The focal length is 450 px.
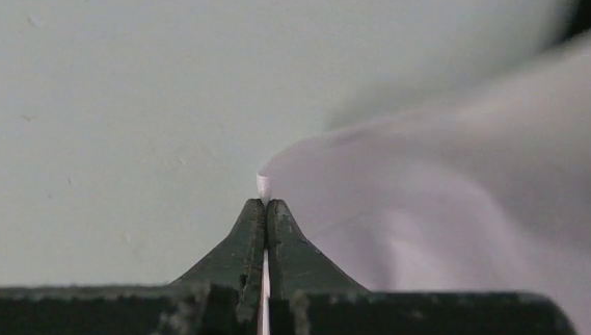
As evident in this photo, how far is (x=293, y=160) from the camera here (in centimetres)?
18.8

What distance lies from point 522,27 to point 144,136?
15.9 centimetres

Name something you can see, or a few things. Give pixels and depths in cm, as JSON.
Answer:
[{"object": "white fabric", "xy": [531, 239], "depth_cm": 19.1}]

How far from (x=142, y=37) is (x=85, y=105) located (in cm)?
3.6

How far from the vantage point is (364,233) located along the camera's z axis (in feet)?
0.624

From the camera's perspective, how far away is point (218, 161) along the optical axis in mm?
186

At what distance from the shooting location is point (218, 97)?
0.180 meters

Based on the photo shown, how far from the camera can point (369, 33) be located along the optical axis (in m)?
0.179

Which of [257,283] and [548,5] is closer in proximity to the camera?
[257,283]

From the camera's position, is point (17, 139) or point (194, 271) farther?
point (17, 139)

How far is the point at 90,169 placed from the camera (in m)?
0.183

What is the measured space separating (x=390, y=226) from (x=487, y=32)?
3.43 inches

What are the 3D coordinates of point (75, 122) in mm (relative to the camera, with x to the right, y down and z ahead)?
(-91, -19, 178)

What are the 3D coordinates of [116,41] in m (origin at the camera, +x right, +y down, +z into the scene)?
(-0.071, -0.050, 0.172)

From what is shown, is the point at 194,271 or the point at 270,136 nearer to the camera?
the point at 194,271

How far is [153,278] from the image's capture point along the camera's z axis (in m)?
0.196

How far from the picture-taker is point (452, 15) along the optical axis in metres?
0.179

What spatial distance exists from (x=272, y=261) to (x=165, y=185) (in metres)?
0.106
